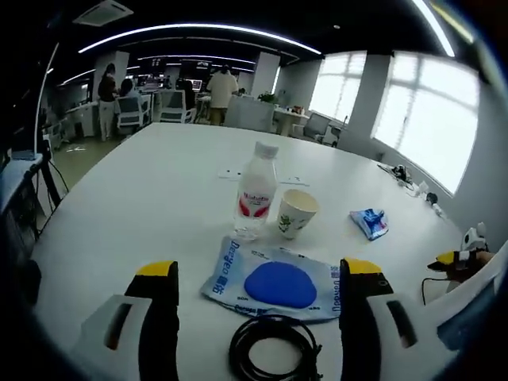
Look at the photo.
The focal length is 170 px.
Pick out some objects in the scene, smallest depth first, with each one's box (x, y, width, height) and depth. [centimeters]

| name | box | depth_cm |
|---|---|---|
| blue wet wipes pack | [201, 237, 140, 85] | 21.6 |
| clear plastic water bottle | [234, 141, 45, 100] | 23.0 |
| paper cup | [278, 189, 41, 50] | 27.1 |
| blue wet wipes pack | [349, 209, 39, 32] | 39.5 |
| office chair | [223, 96, 52, 37] | 152.7 |
| office chair | [116, 97, 32, 38] | 186.7 |
| office chair | [160, 90, 36, 33] | 204.7 |
| office chair | [290, 114, 42, 30] | 290.7 |
| green potted plant | [258, 92, 19, 12] | 336.7 |

